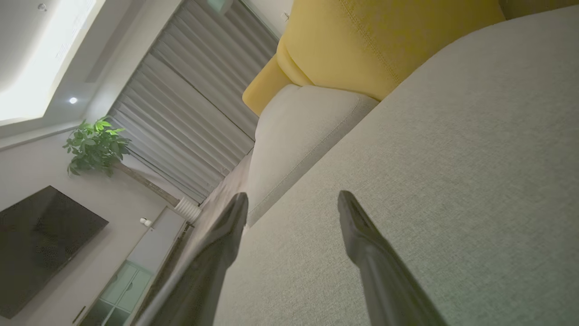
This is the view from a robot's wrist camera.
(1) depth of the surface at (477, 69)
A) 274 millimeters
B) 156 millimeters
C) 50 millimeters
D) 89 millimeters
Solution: A
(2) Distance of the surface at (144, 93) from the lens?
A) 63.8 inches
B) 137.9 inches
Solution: B
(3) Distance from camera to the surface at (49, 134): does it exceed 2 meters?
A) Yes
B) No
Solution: A
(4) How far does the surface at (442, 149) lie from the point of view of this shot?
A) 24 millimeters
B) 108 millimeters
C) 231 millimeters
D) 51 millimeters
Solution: C
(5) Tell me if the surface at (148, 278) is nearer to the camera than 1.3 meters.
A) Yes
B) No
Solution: B
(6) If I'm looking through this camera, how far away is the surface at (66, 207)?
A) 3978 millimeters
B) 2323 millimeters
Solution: B
